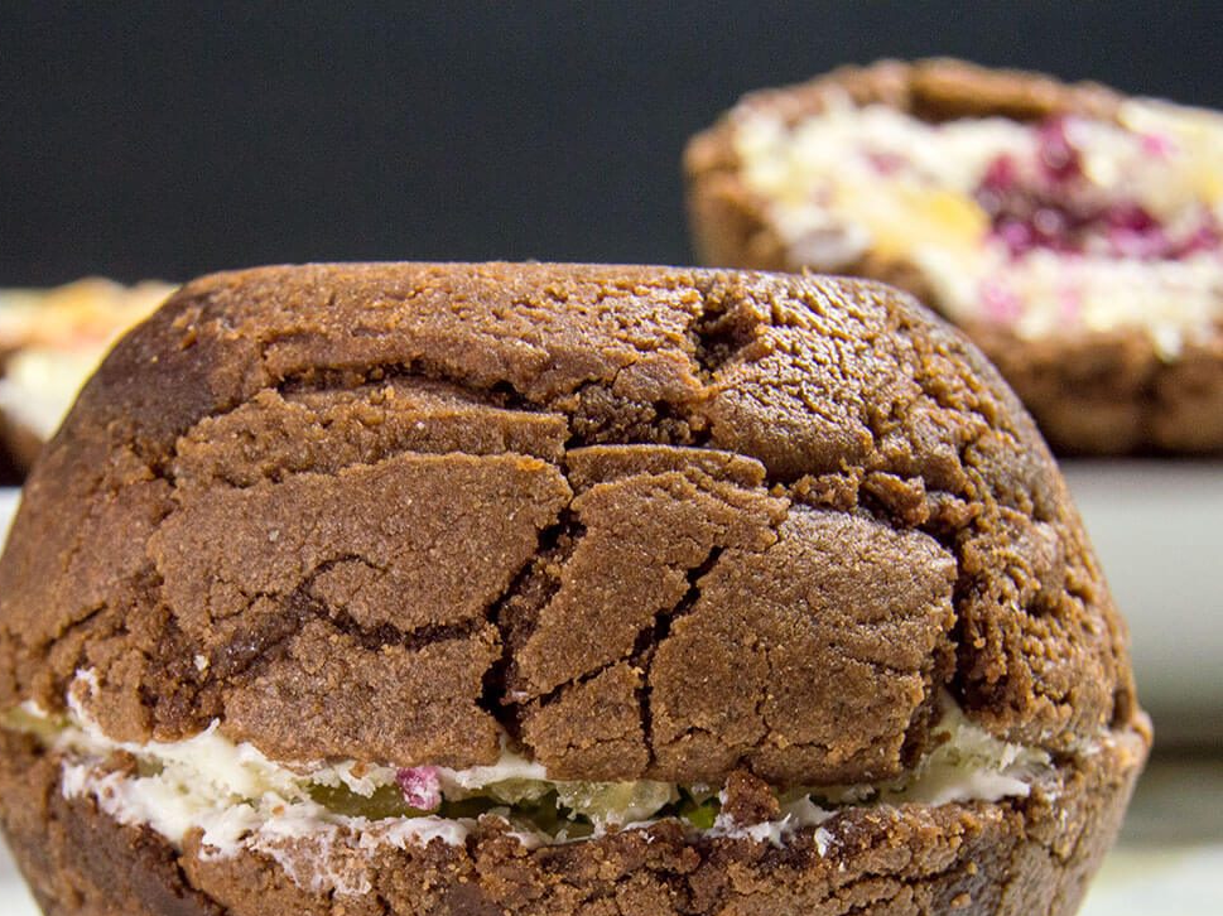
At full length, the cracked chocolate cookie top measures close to 6.3cm.
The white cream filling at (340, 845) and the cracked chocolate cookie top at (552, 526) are 2.3cm apart.
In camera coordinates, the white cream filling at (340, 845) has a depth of 16.3cm.
